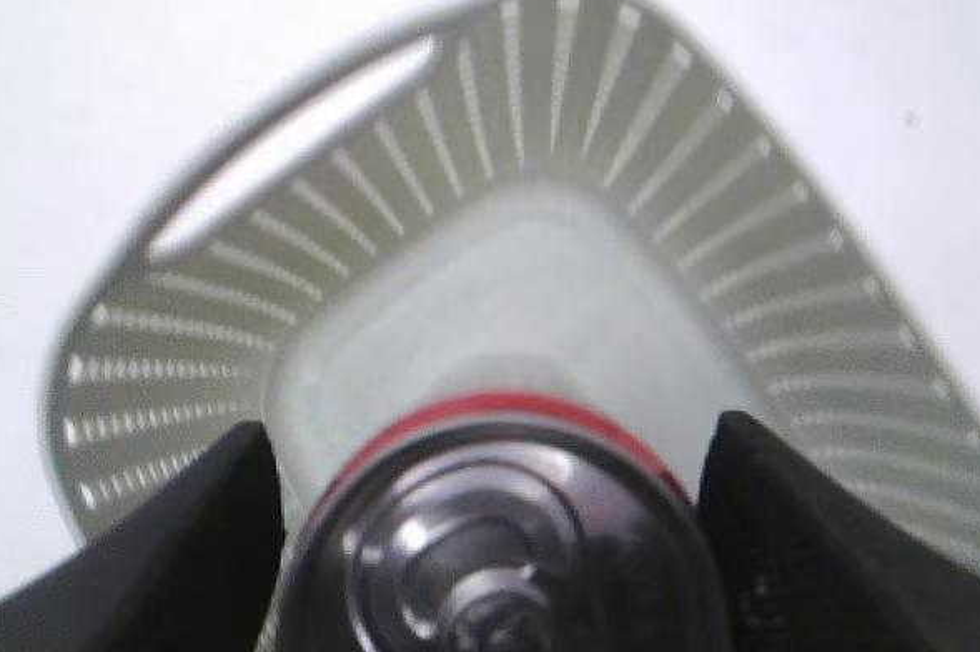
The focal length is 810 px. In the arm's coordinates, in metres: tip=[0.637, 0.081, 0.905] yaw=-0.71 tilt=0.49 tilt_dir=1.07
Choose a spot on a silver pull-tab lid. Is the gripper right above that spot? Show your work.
Silver pull-tab lid: at (508, 604)
Going straight down, the gripper lands at: (493, 487)
Error right in the picture ≈ 0.004 m
Error up in the picture ≈ -0.008 m
Picture right, in the arm's axes = (cos(yaw), sin(yaw)) = (cos(-0.71), sin(-0.71)) = (0.758, -0.652)
Picture up, in the arm's axes = (-sin(yaw), cos(yaw)) = (0.652, 0.758)
Move = error right × picture right + error up × picture up = 0.004 × (0.758, -0.652) + (-0.008) × (0.652, 0.758) = (-0.002, -0.009) m
Target = tip + move = (0.637, 0.081) + (-0.002, -0.009) = (0.635, 0.072) m
Length of the move = √((-0.002)² + (-0.009)²) = 0.009 m
Lined up (within 0.02 m)? 0.009 < 0.02, so yes
